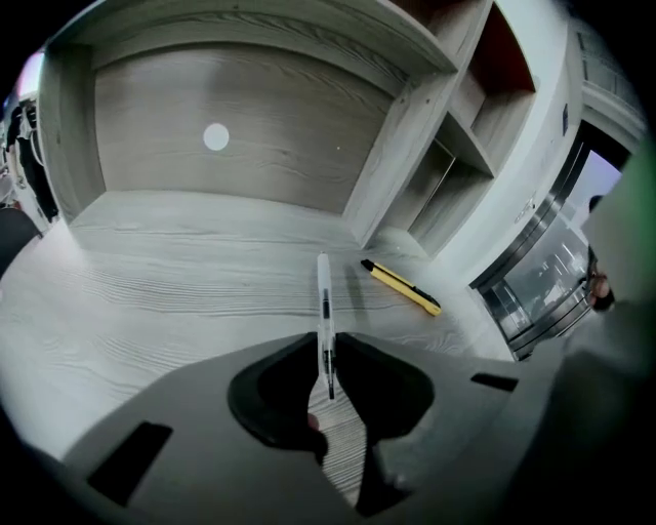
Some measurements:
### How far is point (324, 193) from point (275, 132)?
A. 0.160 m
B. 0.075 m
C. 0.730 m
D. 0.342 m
A

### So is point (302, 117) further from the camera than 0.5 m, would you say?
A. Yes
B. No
B

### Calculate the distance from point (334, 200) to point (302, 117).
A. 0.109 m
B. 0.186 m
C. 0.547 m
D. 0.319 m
B

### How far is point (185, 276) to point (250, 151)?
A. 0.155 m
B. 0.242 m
B

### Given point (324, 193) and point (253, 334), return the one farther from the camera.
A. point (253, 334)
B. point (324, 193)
B

